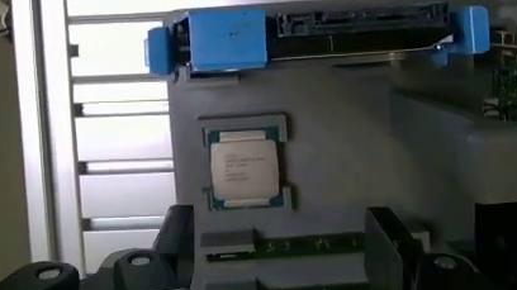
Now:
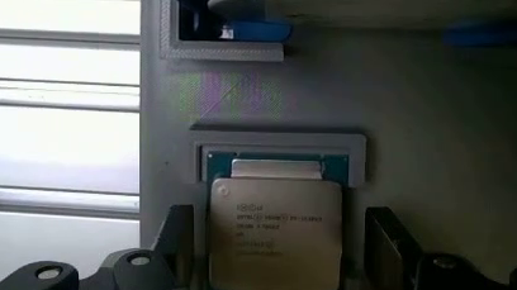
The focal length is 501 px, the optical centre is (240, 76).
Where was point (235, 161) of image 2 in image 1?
[221, 134]
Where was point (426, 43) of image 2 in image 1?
[313, 65]
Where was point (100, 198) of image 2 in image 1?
[151, 162]
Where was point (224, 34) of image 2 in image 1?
[210, 70]
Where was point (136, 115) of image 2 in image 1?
[167, 116]
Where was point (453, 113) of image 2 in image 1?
[330, 99]
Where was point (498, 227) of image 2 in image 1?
[360, 156]
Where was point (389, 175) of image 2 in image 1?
[301, 134]
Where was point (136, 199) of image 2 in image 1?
[170, 160]
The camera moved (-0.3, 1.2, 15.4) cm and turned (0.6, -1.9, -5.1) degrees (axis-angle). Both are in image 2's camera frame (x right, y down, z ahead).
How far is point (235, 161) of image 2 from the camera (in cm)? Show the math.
Same point in image 1: (221, 134)
Lens distortion: small
Without the rotation = (221, 134) rotated by (-0.6, 1.9, 5.1) degrees = (232, 138)
Disparity in y = 138 − 161 = -23 px
Pixels from centre = 138 − 76 = 62 px
Depth = (focal length × move down − pixels from centre × move ahead) / disparity = (501 × 1.2 − 62 × 15.4) / (-23) = (601.2 − 954.8) / (-23) = -353.6 / (-23) = 15.4 cm
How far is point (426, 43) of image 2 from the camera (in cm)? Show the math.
Same point in image 1: (313, 65)
Lens distortion: small
Without the rotation = (313, 65) rotated by (-0.6, 1.9, 5.1) degrees = (330, 78)
Disparity in x = 330 − 426 = -96 px
Pixels from centre = 330 − 240 = 90 px
Depth = (focal length × move right − pixels from centre × move ahead) / disparity = (501 × (-0.3) − 90 × 15.4) / (-96) = (-150.3 − 1386) / (-96) = -1536.3 / (-96) = 16.0 cm
